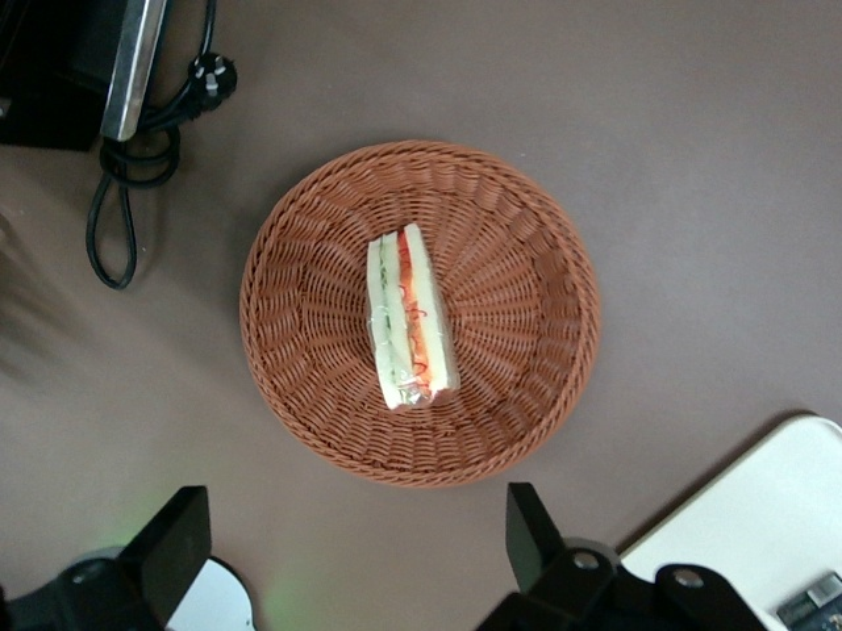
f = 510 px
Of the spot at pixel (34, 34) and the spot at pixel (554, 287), the spot at pixel (34, 34) is higher.
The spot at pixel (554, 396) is 5.1 cm above the table.
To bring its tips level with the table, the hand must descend 30.9 cm.
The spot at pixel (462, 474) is 5.5 cm above the table.
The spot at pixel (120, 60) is 10.0 cm above the table.
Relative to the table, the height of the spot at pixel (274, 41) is 0.0 cm.
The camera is 45.2 cm above the table.
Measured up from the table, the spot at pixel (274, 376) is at 4.6 cm.
